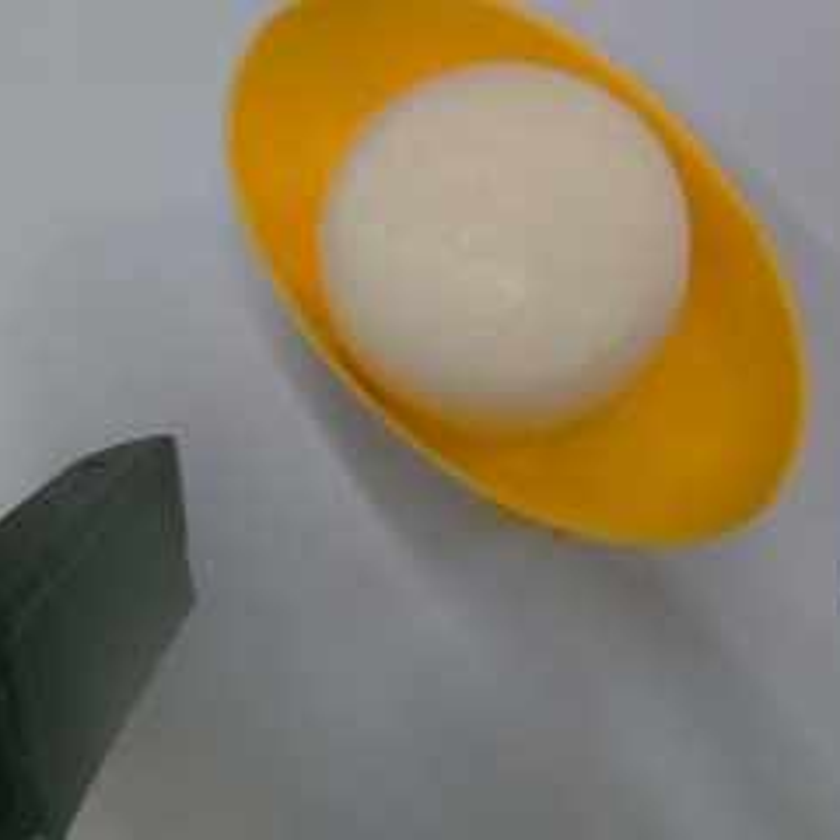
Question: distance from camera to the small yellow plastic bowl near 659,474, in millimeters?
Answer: 146 millimeters.

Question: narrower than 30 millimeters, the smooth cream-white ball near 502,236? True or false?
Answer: false

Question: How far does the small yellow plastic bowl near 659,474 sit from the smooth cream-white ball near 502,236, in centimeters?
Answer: The distance is about 5.4 centimeters.

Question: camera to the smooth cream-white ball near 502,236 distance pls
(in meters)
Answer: It's 0.133 meters away.

